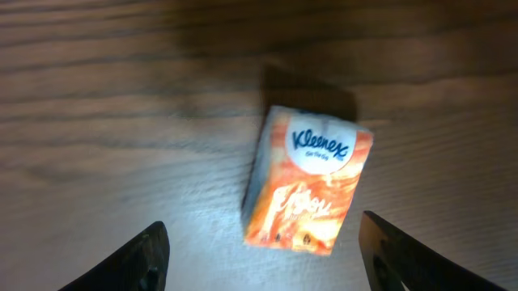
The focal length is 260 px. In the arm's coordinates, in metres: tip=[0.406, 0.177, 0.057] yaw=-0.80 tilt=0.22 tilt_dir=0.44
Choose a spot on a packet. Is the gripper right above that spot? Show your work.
Packet: at (316, 145)
Spot straight below the gripper: (249, 183)
Offset right in the image ≈ 0.029 m
Offset up in the image ≈ 0.027 m
Image right, in the arm's axes = (cos(yaw), sin(yaw)) = (cos(-0.80), sin(-0.80)) = (0.697, -0.717)
Image up, in the arm's axes = (-sin(yaw), cos(yaw)) = (0.717, 0.697)
Move = offset right × image right + offset up × image up = 0.029 × (0.697, -0.717) + 0.027 × (0.717, 0.697) = (0.040, -0.002) m
Target = tip + move = (0.406, 0.177) + (0.040, -0.002) = (0.446, 0.175) m
Distance to move = √(0.040² + (-0.002)²) = 0.040 m
Lined up (within 0.02 m)? 0.040 ≥ 0.02, so no
